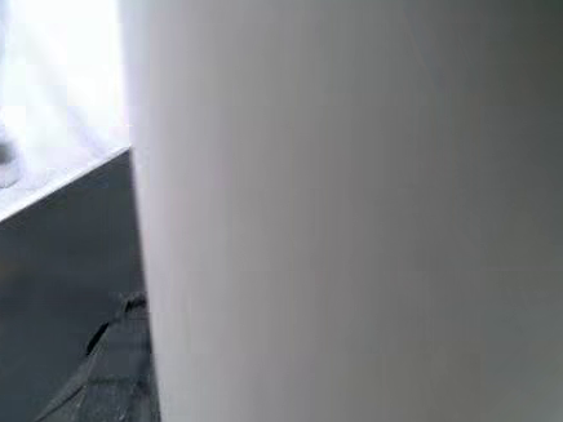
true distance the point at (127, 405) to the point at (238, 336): 20 mm.
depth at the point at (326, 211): 51 mm.
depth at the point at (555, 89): 46 mm.
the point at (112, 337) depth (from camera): 75 mm.
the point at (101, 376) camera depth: 68 mm.
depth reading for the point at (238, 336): 58 mm.
